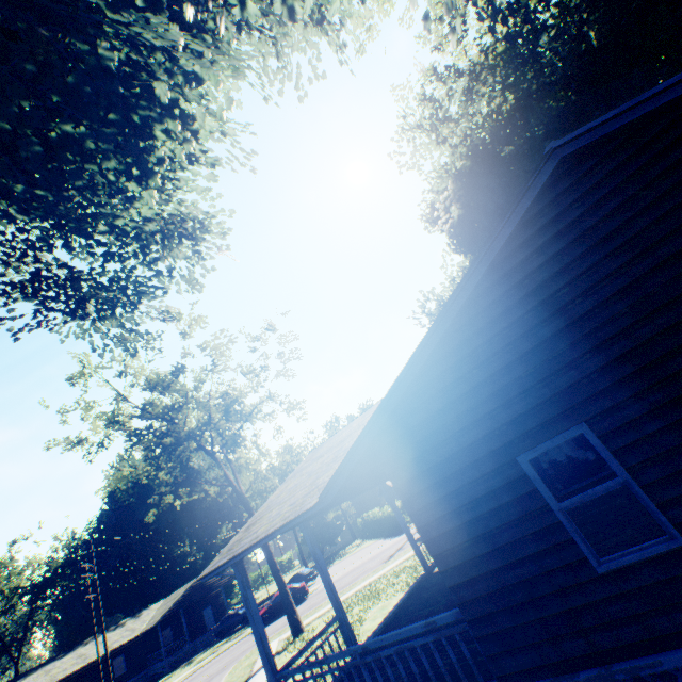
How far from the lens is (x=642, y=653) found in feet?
13.4

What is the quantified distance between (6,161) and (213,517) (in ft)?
236

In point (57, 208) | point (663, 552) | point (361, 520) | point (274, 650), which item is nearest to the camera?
point (663, 552)

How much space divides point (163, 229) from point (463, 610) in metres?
22.4

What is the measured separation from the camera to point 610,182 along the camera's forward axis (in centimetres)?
472

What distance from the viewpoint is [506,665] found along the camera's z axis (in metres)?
4.84

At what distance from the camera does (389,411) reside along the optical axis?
571cm

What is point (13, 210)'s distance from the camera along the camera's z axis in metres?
12.0

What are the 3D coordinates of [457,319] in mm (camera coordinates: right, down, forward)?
(1962, -367, 5734)

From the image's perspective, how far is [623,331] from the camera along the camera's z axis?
448 centimetres

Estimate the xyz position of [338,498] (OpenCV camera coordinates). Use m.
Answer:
(-0.07, 3.94, 8.55)

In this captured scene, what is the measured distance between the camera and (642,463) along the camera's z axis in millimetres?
4250

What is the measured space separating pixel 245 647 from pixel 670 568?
30228mm

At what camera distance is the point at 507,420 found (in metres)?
5.15

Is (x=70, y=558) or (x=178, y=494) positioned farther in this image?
(x=178, y=494)

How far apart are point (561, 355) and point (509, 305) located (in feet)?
3.33

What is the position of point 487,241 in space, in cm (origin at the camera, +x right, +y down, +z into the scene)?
(215, -146, 499)

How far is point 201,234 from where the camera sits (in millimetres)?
23000

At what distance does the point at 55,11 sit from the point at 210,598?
5672 cm

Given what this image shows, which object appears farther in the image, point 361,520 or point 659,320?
point 361,520

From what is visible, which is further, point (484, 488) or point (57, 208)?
point (57, 208)

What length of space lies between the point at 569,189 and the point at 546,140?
1721 centimetres

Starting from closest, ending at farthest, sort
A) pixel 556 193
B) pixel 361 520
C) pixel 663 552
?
pixel 663 552 < pixel 556 193 < pixel 361 520
